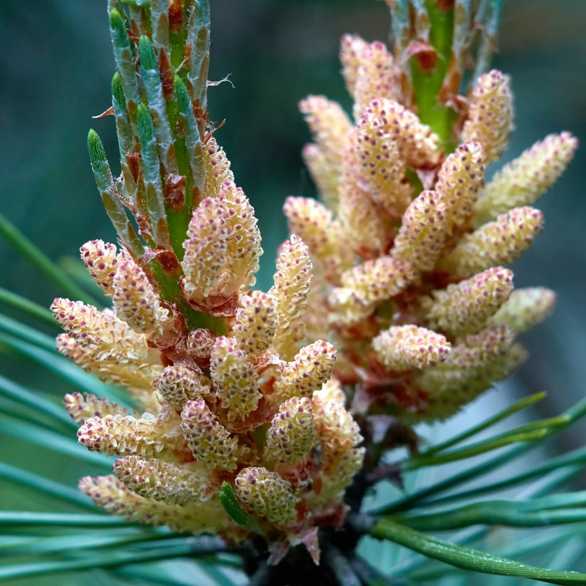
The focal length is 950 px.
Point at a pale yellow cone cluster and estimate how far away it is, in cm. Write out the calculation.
Position in the image: (217, 374)
Edges: (210, 529), (224, 153)
Size in pixels = √((224 − 210)² + (529 − 153)²) = 376 px
Physical size ≈ 4.0 cm
Distance from the camera = focal length × physical size ÷ size in pixels = 950 × 4.0 ÷ 376 = 10.1 cm
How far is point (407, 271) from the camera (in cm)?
11.9
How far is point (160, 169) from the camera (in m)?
0.096
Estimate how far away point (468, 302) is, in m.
0.114
